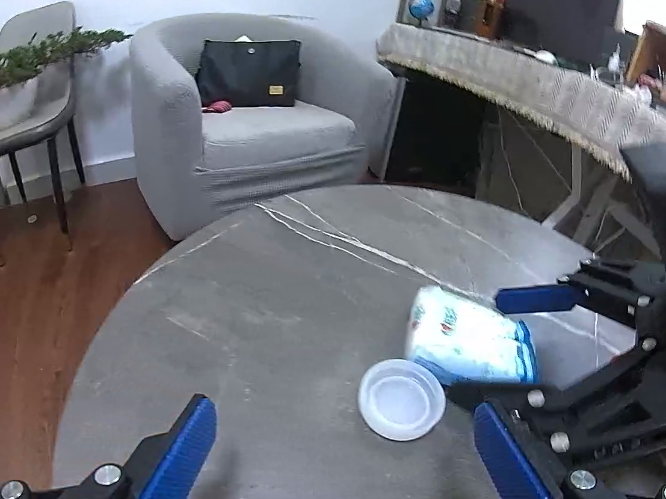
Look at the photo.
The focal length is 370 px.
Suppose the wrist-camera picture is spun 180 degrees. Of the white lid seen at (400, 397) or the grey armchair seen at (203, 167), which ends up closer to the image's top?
the white lid
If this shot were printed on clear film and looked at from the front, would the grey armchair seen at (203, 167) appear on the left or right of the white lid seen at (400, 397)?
left
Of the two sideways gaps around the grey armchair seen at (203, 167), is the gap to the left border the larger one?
no
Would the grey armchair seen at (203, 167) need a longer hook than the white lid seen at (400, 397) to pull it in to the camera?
yes
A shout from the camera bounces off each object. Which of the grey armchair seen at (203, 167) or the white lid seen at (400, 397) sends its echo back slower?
the grey armchair
